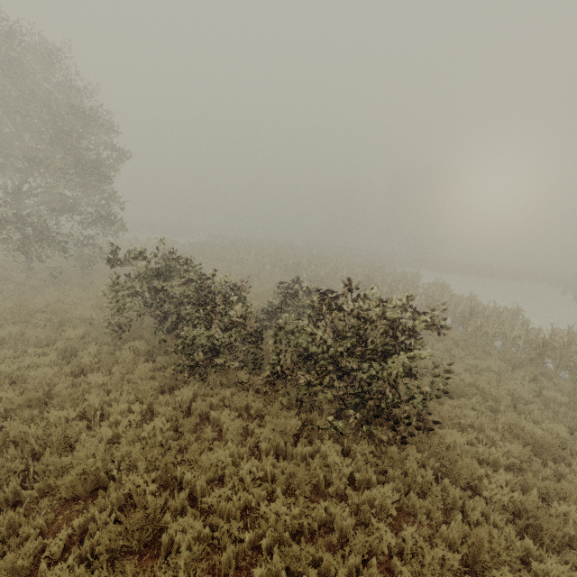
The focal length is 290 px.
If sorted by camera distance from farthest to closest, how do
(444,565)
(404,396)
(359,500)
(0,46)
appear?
1. (0,46)
2. (404,396)
3. (359,500)
4. (444,565)

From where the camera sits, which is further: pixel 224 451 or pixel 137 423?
pixel 137 423

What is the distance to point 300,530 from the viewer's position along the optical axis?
4.74 metres

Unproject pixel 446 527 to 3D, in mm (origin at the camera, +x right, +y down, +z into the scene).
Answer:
(2567, 3883, 4680)

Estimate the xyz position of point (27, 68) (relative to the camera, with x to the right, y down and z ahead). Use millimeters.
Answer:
(-12496, -10510, 13812)

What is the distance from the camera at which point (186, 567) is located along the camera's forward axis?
153 inches

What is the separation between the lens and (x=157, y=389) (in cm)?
778

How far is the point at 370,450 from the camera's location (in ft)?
20.2

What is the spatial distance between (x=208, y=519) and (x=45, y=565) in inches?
81.0

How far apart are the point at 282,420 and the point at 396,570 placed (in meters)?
2.92

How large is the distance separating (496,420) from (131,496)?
864 cm

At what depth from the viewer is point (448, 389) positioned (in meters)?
9.27

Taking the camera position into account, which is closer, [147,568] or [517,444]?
[147,568]

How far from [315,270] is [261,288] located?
21.3ft

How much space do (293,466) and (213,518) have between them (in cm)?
159

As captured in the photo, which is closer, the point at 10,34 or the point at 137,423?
the point at 137,423

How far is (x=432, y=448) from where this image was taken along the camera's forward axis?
6.25 metres

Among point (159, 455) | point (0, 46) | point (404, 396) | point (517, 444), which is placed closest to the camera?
point (159, 455)

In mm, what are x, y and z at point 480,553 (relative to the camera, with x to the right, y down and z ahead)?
(2940, 4041, 4406)

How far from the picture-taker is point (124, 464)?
17.1ft

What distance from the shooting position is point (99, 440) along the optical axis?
18.7 ft

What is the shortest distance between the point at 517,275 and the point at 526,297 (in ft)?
43.4
